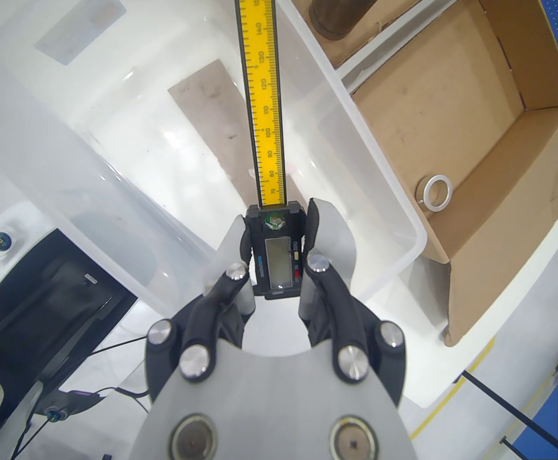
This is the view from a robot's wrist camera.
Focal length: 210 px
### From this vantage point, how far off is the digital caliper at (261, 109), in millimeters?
99 millimeters

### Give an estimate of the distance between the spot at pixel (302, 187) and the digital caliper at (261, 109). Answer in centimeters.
14.7 centimeters

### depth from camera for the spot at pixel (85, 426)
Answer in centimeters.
82.3 centimeters

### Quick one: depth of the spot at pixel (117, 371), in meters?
0.612 meters

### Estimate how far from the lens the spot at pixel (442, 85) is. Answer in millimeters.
254 millimeters

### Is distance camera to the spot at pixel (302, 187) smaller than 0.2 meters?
no

